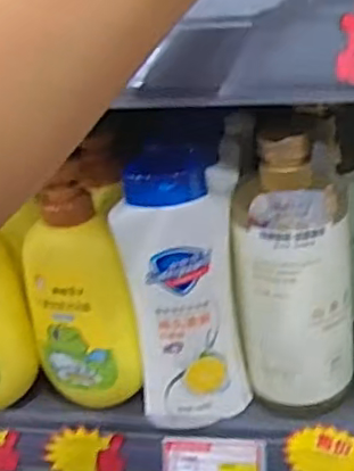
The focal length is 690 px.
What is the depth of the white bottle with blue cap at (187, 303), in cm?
48.8
